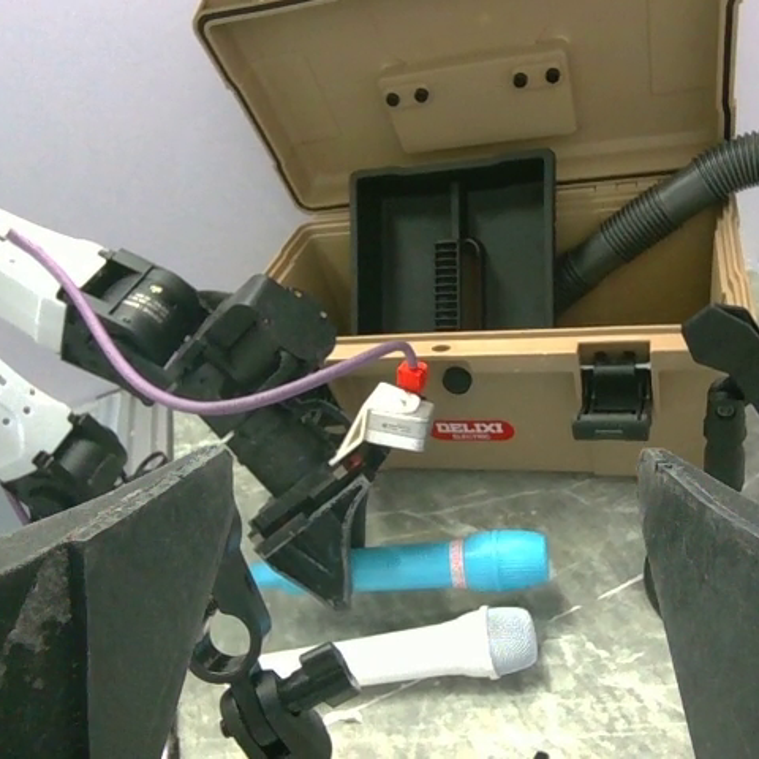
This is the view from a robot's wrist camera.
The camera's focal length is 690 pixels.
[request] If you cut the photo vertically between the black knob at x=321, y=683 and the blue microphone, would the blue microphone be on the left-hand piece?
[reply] No
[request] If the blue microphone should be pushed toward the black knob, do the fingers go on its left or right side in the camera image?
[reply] Right
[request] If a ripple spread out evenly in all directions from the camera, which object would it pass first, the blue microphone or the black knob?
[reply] The black knob
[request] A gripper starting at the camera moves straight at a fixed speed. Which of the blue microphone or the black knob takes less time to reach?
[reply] The black knob
